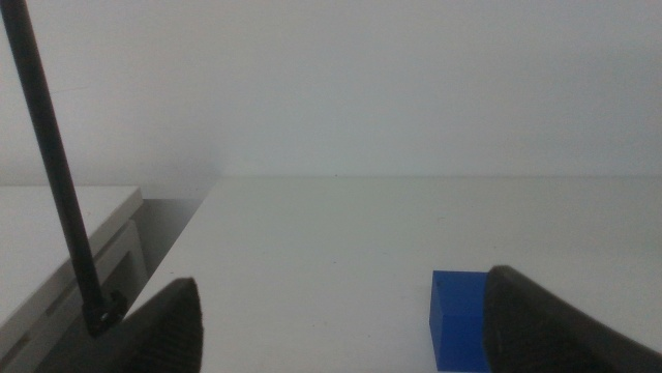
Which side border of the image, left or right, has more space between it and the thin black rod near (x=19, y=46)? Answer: Right
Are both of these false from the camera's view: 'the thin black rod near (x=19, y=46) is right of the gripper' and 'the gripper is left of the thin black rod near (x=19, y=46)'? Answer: Yes
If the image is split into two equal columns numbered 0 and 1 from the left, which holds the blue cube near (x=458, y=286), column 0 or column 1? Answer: Column 1
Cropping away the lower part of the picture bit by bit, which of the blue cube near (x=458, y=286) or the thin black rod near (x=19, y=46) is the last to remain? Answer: The thin black rod
